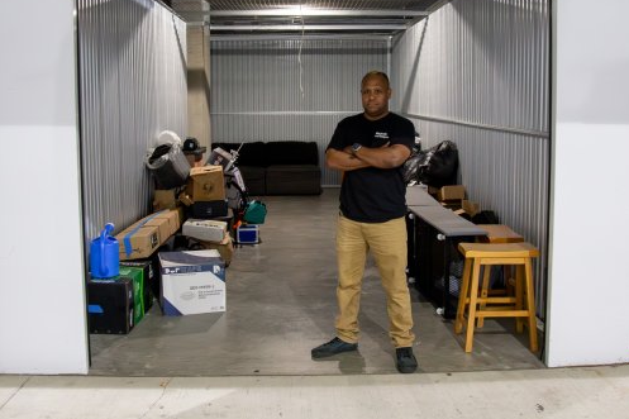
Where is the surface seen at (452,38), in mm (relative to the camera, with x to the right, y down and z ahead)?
(1570, -1944, 8679)

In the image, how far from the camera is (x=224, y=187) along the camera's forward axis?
8.45 m

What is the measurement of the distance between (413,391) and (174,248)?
3.64 meters

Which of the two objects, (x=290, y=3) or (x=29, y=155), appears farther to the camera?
(x=290, y=3)

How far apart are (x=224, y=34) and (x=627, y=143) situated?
10.4m

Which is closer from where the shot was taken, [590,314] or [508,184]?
[590,314]

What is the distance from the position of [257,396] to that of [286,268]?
3.43 metres

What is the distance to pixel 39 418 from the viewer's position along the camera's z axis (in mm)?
4023

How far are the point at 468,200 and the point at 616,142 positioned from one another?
3.15m

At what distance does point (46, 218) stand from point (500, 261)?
282cm

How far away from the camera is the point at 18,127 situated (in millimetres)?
4422

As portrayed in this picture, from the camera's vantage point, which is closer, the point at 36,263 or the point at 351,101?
the point at 36,263

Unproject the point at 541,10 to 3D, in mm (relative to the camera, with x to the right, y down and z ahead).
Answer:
(1639, -1437, 5513)

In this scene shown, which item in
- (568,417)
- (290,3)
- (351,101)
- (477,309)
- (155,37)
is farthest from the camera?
(351,101)

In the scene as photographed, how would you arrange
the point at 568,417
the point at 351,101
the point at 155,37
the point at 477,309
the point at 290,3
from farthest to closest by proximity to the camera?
the point at 351,101 → the point at 290,3 → the point at 155,37 → the point at 477,309 → the point at 568,417

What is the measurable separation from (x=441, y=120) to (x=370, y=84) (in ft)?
15.9

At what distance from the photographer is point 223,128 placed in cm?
1495

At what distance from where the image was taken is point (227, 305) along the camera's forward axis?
6.34 m

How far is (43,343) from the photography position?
4575 mm

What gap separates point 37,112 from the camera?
4.41 m

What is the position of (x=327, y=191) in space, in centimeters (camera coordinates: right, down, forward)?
(24, -33, 1440)

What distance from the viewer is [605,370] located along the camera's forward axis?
4.66 meters

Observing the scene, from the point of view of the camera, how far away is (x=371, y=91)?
4576mm
